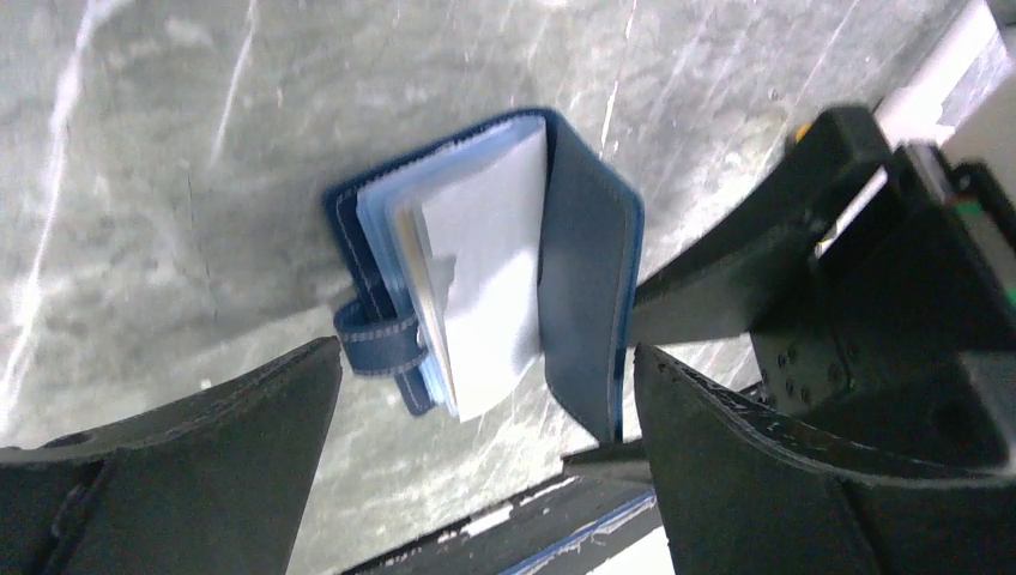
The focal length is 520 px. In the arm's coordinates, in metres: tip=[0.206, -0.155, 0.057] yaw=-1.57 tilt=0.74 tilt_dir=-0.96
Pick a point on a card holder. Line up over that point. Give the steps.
Card holder: at (591, 232)
Where the gripper would land: (444, 317)
Offset right in the picture ≈ 0.034 m
Offset up in the picture ≈ 0.030 m
Picture right, in the arm's axes = (cos(yaw), sin(yaw)) = (cos(-1.57), sin(-1.57)) = (0.001, -1.000)
Picture up, in the arm's axes = (-sin(yaw), cos(yaw)) = (1.000, 0.001)
Move = offset right · picture right + offset up · picture up = 0.034 · (0.001, -1.000) + 0.030 · (1.000, 0.001) = (0.030, -0.034) m
New position = tip + move = (0.206, -0.155) + (0.030, -0.034) = (0.236, -0.189) m
Length of the move = √(0.030² + (-0.034)²) = 0.045 m
Lined up before moving (within 0.02 m)? 0.045 ≥ 0.02, so no
